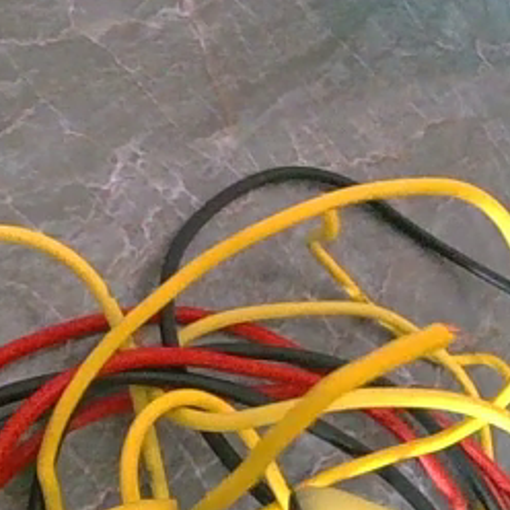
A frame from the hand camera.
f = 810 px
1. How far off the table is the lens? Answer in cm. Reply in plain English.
The camera is 14.5 centimetres above the table.
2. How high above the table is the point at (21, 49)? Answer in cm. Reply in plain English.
Measured up from the table, the point at (21, 49) is at 0.0 centimetres.
